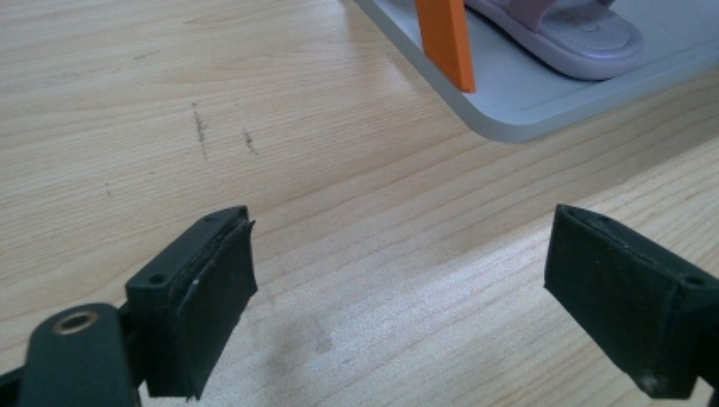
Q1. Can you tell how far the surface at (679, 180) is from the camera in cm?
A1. About 16.6 centimeters from the camera.

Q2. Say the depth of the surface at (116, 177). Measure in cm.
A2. Maybe 16.3 centimeters.

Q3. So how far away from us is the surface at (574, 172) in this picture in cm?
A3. About 16.8 centimeters.

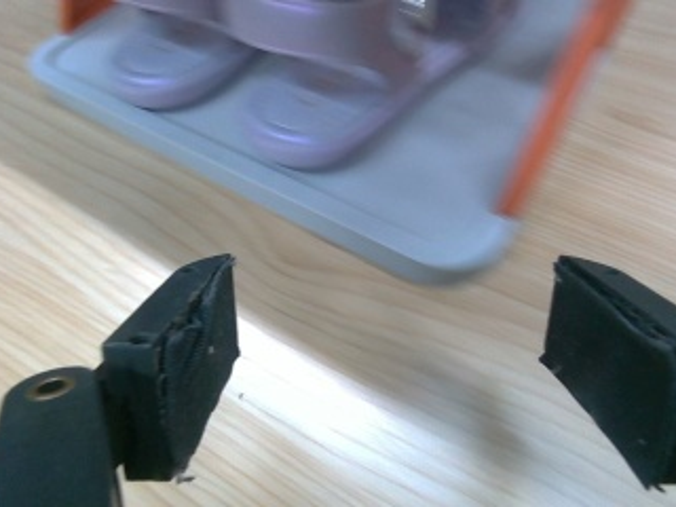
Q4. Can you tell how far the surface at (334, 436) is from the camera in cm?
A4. About 12.8 centimeters from the camera.

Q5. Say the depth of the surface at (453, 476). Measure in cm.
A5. Maybe 12.0 centimeters.

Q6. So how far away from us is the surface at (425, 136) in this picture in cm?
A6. About 17.8 centimeters.

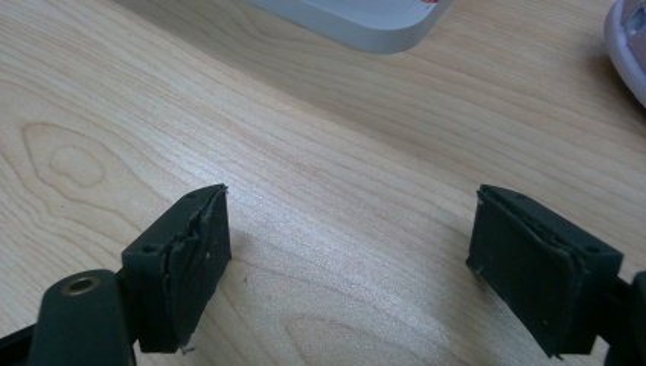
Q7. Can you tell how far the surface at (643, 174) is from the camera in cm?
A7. About 11.5 centimeters from the camera.

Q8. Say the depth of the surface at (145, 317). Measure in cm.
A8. Maybe 6.0 centimeters.

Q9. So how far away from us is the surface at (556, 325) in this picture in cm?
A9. About 6.2 centimeters.

